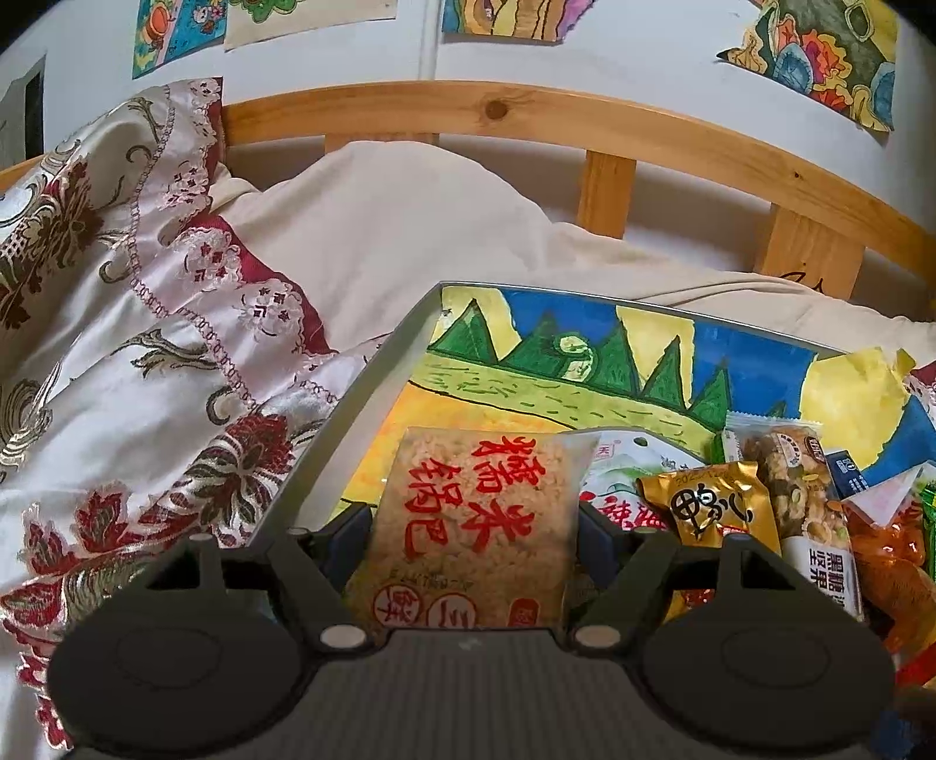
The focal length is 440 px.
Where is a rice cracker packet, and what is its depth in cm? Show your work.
Location: (472, 536)
Edges: (372, 530), (575, 540)
Size in the image = sqrt((575 - 372)^2 + (540 - 530)^2) = 203 px
True size: about 6.7 cm
Distance from the camera = focal length * true size / size in the image = 440 * 6.7 / 203 = 14.5 cm
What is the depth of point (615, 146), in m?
0.32
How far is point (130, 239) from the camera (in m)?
0.24
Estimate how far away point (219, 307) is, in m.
0.24
